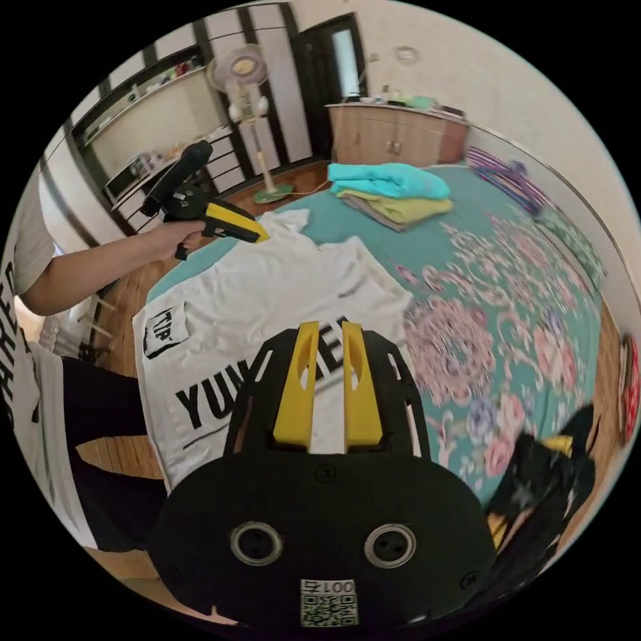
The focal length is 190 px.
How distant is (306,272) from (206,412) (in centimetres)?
38.6

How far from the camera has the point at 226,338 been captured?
382 mm

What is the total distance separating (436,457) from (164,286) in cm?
89.1

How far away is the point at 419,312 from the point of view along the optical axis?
37.9 centimetres

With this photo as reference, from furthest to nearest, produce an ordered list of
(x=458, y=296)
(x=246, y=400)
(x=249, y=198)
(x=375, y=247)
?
(x=249, y=198) → (x=375, y=247) → (x=458, y=296) → (x=246, y=400)

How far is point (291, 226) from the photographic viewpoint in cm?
53.8

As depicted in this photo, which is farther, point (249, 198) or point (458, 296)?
point (249, 198)

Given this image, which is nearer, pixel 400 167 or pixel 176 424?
pixel 176 424

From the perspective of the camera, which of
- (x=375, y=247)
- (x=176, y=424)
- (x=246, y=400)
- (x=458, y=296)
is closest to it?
(x=246, y=400)

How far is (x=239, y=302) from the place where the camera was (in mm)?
424

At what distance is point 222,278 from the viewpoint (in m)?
0.468

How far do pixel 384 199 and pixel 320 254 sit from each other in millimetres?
269

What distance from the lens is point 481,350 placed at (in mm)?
321

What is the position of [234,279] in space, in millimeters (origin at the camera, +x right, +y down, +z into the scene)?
(-233, -124, 460)

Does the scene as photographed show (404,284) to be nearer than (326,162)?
Yes

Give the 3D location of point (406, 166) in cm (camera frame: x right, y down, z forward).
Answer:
(27.9, -52.2, 44.1)

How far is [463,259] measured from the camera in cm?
44.0

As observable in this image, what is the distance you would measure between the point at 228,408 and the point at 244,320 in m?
0.190

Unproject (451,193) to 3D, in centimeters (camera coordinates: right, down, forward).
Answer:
(61.1, -62.3, 62.4)

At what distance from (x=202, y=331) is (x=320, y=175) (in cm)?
267.8

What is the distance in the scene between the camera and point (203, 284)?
46.9 cm

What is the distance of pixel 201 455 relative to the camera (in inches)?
10.50

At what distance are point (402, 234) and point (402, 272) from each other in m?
0.169
